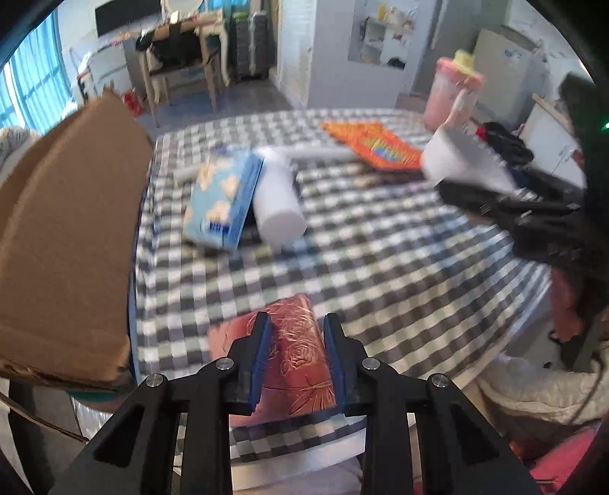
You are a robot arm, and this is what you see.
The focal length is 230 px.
What's the z-distance of pixel column 142, row 229 from the camera?
0.170m.
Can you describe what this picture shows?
A gripper's two jaws reach over a table with a black-and-white checked cloth that holds several small items, with a cardboard box on the left and a room in the background.
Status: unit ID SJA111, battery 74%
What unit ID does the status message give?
SJA111
what depth is the pink rose-embossed pouch at column 293, row 343 at
0.109m.
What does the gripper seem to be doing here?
Picking up a small packet
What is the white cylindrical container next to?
The white cylindrical container is next to a light blue box.
